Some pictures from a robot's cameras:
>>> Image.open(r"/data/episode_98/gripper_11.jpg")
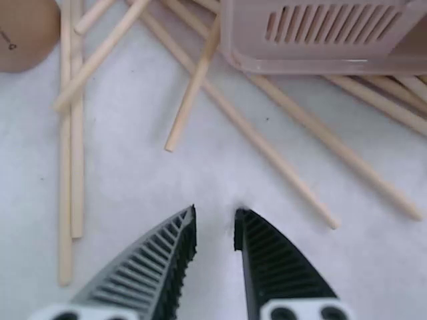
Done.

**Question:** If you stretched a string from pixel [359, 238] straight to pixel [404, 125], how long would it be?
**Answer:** 0.055 m

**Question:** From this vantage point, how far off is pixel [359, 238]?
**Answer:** 0.136 m

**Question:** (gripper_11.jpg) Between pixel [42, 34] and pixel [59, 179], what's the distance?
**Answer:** 0.068 m

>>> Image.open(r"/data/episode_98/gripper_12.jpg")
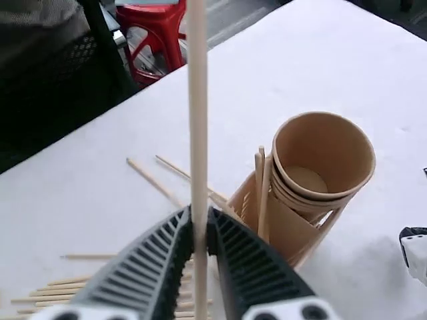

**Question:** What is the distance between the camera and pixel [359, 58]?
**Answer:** 0.518 m

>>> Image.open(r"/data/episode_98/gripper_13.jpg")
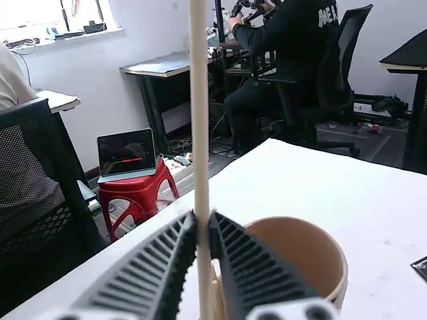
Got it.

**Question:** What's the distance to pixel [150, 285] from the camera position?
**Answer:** 0.091 m

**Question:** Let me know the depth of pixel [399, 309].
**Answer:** 0.332 m

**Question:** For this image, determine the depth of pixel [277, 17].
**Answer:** 1.331 m

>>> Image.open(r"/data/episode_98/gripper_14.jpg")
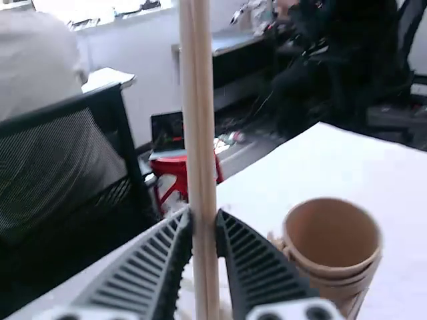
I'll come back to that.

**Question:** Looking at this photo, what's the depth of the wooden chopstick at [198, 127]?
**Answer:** 0.120 m

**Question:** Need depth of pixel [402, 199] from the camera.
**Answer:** 0.493 m

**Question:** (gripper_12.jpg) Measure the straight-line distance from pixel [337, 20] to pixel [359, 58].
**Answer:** 0.095 m

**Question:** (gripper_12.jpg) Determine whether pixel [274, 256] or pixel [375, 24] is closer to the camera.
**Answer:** pixel [274, 256]

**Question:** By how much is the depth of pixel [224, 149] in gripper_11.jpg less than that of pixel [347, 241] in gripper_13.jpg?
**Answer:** 0.275 m

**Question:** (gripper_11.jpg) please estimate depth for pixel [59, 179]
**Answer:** 0.147 m

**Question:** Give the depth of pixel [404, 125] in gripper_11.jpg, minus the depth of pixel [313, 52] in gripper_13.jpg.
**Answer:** -1.262 m

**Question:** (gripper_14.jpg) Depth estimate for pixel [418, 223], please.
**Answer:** 0.453 m

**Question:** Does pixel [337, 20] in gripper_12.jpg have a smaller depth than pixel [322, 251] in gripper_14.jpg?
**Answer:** nope

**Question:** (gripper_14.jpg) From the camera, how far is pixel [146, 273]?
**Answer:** 0.092 m

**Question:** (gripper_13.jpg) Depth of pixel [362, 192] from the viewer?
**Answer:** 0.501 m

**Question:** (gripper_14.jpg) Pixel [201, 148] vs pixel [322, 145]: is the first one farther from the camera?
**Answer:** nope

